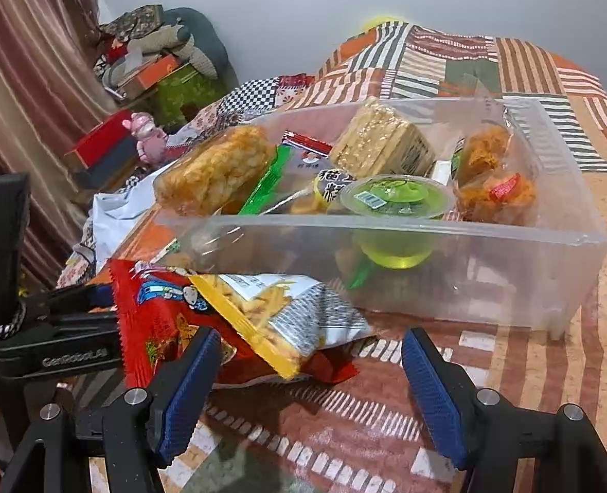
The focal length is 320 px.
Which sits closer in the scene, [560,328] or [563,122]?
[560,328]

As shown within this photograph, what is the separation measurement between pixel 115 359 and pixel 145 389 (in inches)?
2.67

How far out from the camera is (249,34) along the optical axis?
1.42 metres

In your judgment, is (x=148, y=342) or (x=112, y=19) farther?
(x=112, y=19)

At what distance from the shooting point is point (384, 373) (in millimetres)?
149

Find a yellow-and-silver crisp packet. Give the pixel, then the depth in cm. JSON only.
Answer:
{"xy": [277, 310], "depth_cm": 13.0}

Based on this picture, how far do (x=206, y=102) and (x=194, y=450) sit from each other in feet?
5.65

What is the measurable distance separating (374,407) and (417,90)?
0.50 metres

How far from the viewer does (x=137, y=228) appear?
42.6cm

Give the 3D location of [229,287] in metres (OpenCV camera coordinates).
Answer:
(-0.033, 0.018, 0.137)

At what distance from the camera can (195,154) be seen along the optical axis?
7.33 inches

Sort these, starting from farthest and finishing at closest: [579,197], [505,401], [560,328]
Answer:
1. [560,328]
2. [579,197]
3. [505,401]

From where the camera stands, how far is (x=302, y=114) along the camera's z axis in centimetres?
27.6

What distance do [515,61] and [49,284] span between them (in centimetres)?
212.4

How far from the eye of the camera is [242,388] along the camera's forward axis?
0.16 m

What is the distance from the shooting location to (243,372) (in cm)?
13.4

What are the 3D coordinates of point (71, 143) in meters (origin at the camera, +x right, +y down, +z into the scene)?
(-1.296, -0.586, 1.360)

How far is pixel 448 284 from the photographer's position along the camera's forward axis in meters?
0.14
